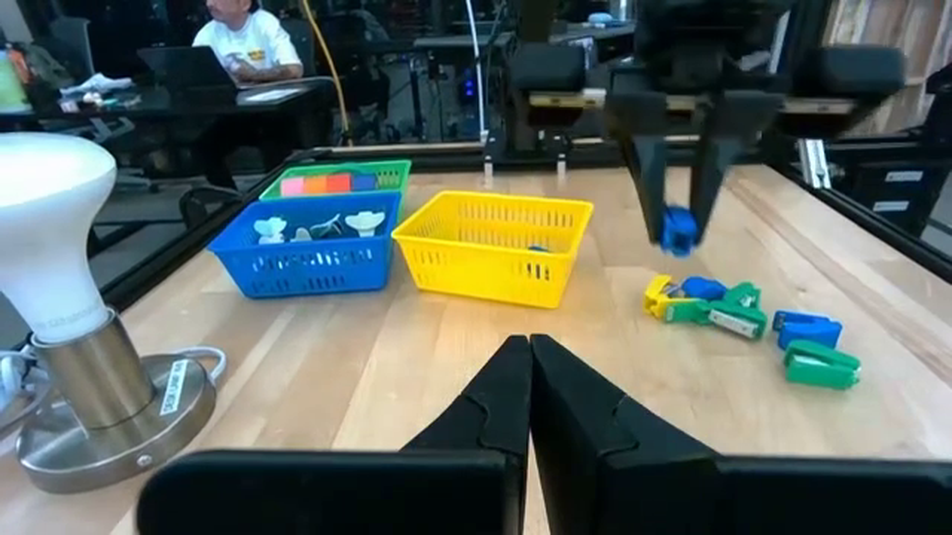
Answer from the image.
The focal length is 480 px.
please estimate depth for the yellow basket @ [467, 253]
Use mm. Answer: The camera is separated from the yellow basket @ [467, 253] by 372 mm.
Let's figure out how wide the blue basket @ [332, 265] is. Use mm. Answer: The real-world width of the blue basket @ [332, 265] is close to 144 mm.
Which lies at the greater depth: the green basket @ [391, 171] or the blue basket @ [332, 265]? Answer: Of the green basket @ [391, 171] and the blue basket @ [332, 265], the one farther from the camera is the green basket.
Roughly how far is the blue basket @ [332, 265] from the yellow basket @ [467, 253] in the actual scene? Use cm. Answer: A string stretched from the blue basket @ [332, 265] to the yellow basket @ [467, 253] would measure 12.2 cm.
